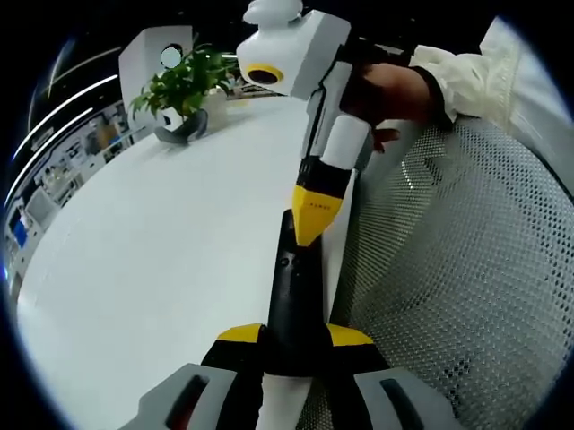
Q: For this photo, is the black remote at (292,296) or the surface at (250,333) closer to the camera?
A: the surface at (250,333)
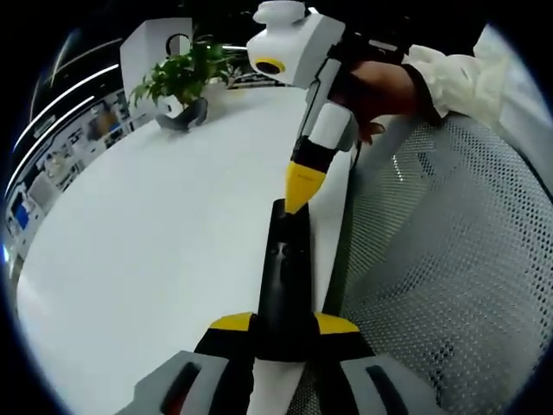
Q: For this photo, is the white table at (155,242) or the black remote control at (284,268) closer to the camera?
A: the black remote control
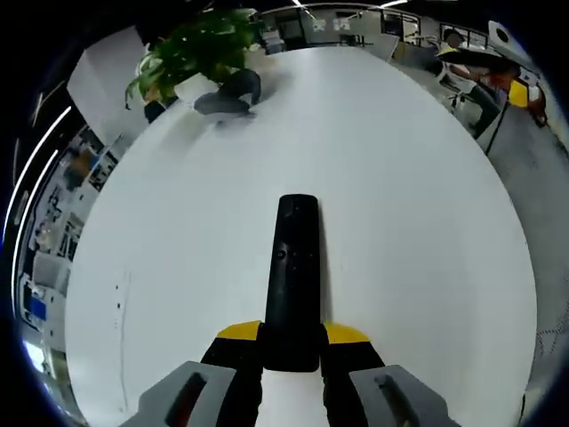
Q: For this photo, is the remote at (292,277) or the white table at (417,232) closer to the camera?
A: the remote
